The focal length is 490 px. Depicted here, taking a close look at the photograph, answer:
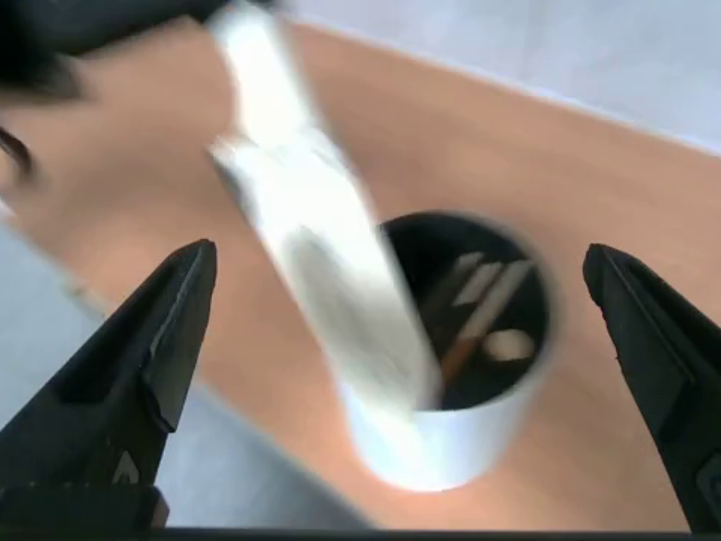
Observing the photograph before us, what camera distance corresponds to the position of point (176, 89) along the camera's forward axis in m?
0.875

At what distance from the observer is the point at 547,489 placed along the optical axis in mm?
437

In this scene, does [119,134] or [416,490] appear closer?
[416,490]

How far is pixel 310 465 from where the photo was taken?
471 mm

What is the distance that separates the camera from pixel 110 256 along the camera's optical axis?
65.3 centimetres

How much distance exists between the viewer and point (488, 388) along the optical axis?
27.8 cm

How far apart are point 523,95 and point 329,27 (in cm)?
38.3

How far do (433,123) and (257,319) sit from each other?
0.404 meters

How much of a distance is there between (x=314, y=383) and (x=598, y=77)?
1.841 feet

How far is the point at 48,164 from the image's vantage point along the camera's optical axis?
789 millimetres

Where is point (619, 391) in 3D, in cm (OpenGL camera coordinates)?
(25.7, -12.0, -48.1)

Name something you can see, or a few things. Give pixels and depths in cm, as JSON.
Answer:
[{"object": "holder", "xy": [467, 368], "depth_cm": 28.6}]

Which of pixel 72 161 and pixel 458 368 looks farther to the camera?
pixel 72 161

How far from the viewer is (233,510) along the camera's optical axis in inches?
49.19

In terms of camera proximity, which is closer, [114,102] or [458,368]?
[458,368]

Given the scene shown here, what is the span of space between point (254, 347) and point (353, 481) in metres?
0.182

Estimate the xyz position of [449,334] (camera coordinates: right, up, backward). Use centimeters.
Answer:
(5.4, -3.8, -29.5)

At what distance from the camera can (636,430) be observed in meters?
0.458
